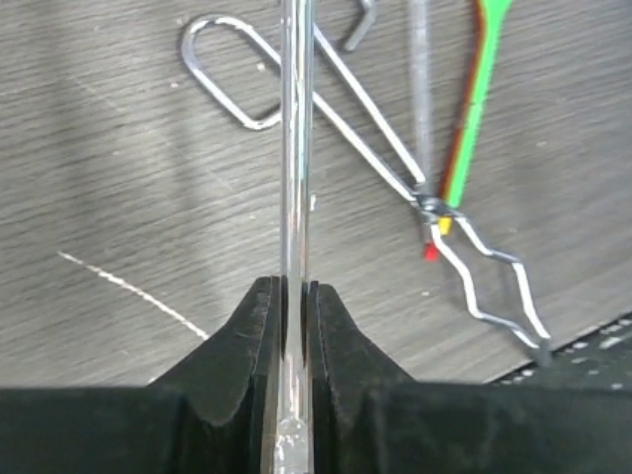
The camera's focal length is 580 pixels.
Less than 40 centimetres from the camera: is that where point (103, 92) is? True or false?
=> True.
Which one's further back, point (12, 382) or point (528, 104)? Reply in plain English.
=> In this photo, of point (12, 382) and point (528, 104), the more distant one is point (528, 104).
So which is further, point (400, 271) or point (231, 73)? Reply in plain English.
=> Between point (400, 271) and point (231, 73), the more distant from the lens is point (400, 271).
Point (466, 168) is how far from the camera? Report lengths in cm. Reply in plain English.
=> Relative to the camera, point (466, 168) sits at a depth of 25.9 centimetres.
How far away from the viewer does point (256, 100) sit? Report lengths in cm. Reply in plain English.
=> Point (256, 100) sits 22.5 centimetres from the camera.
